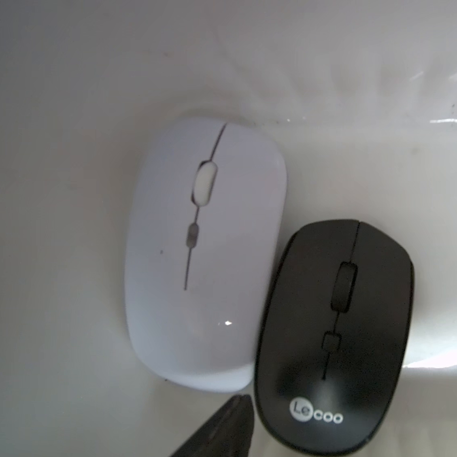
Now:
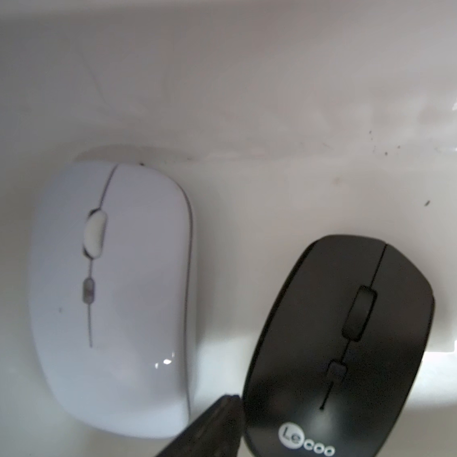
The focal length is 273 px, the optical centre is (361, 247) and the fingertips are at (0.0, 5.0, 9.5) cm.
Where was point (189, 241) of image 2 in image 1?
[284, 201]
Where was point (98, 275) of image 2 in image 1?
[202, 222]
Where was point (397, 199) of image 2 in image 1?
out of view
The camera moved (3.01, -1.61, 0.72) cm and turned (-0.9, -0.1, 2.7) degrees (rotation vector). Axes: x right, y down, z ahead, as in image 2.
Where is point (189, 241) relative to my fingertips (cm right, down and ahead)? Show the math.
Match in image 1: (284, 201)
Lens distortion: small
Corrected for the turn = (284, 201) rotated by (0.9, 0.1, -2.7) degrees = (282, 200)
Disparity in x = 282 - 189 = 93 px
Pixels from centre = 282 - 361 = -79 px
Depth = (focal length * move right - pixels from centre * move ahead) / disparity = (273 * 3.01 - (-79) * 0.72) / 93 = (821.73 - (-56.88)) / 93 = 878.61 / 93 = 9.4 cm
Right of the camera = (x - centre x) * depth / focal length = (189 - 361) * 9.4 / 273 = -5.9 cm
Down from the camera = (y - centre y) * depth / focal length = (241 - 247) * 9.4 / 273 = -0.2 cm
From the fingertips = (right, down, depth) - fingertips = (-5.9, -0.2, 9.4) - (0.0, 5.0, 9.5) = (-5.9, -5.2, -0.1) cm
Between the fingers? no
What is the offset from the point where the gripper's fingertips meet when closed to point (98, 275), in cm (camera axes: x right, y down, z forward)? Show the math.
Match in image 1: (202, 222)
Lens distortion: small
Corrected for the turn = (202, 222) rotated by (0.9, 0.1, -2.7) degrees = (201, 225)
Disparity in x = 201 - 98 = 103 px
Pixels from centre = 201 - 361 = -160 px
Depth = (focal length * move right - pixels from centre * move ahead) / disparity = (273 * 3.01 - (-160) * 0.72) / 103 = (821.73 - (-115.2)) / 103 = 936.93 / 103 = 9.1 cm
Right of the camera = (x - centre x) * depth / focal length = (98 - 361) * 9.1 / 273 = -8.8 cm
Down from the camera = (y - centre y) * depth / focal length = (275 - 247) * 9.1 / 273 = 0.9 cm
From the fingertips = (right, down, depth) - fingertips = (-8.8, 0.9, 9.1) - (0.0, 5.0, 9.5) = (-8.8, -4.1, -0.4) cm
Between the fingers? no
